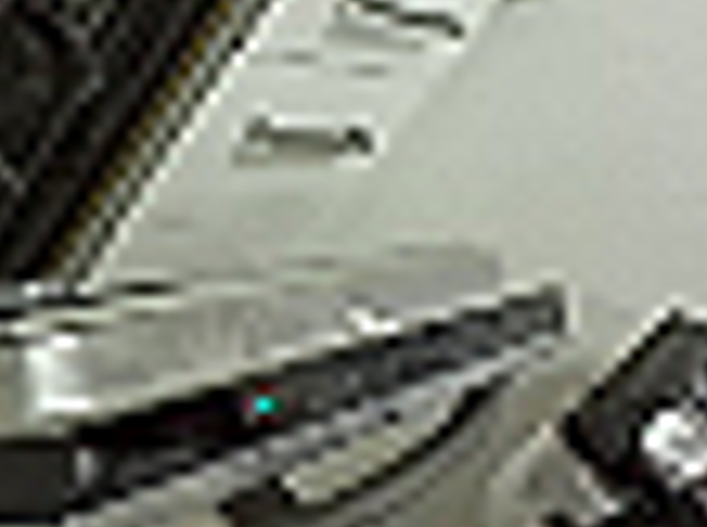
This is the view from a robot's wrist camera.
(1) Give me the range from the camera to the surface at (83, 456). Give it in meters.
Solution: 0.46 m.
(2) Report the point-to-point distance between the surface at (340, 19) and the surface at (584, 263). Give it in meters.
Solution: 0.47 m.
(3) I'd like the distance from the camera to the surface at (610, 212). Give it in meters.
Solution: 1.51 m.
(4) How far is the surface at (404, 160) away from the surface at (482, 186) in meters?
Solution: 0.11 m.
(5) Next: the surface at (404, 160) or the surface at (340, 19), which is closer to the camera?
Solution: The surface at (340, 19).
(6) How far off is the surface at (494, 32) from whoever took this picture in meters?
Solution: 1.53 m.
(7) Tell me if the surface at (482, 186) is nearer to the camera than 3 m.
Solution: Yes.
